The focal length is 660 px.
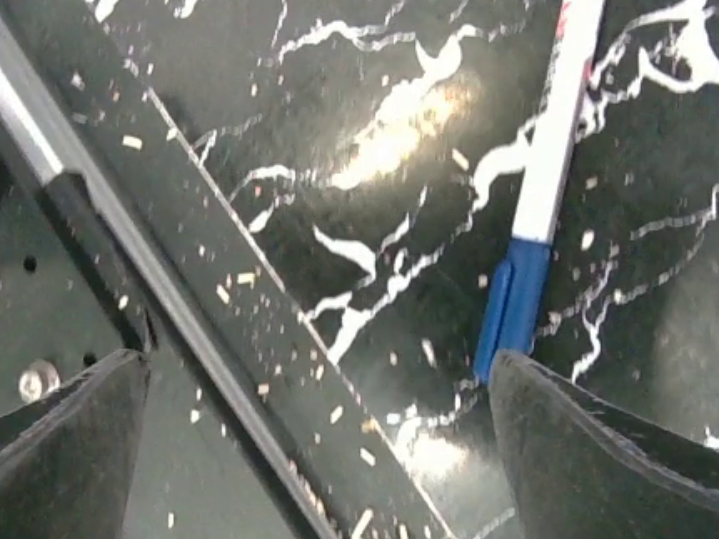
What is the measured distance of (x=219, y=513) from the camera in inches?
8.45

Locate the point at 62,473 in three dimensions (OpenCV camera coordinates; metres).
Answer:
(-0.046, 0.031, 0.097)

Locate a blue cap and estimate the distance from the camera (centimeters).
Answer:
[519, 297], 17.8 centimeters

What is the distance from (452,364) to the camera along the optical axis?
19.2cm

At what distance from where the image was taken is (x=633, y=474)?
8.2cm

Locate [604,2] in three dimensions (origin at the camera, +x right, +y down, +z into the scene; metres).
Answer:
(0.064, -0.069, 0.174)

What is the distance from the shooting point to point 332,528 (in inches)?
8.31

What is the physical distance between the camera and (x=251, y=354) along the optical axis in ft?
0.70

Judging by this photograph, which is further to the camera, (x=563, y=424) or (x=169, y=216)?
(x=169, y=216)

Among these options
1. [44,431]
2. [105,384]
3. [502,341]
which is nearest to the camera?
[44,431]

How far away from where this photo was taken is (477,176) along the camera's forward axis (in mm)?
187

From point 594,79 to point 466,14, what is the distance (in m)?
0.04

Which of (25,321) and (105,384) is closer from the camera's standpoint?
(105,384)

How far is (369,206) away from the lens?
0.20 m

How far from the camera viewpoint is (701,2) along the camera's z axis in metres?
0.17

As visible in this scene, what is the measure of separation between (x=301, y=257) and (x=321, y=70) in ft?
0.19

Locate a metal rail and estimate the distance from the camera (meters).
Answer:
[105, 197], 0.225 meters

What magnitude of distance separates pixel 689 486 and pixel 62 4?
0.24 meters

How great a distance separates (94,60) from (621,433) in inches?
8.09
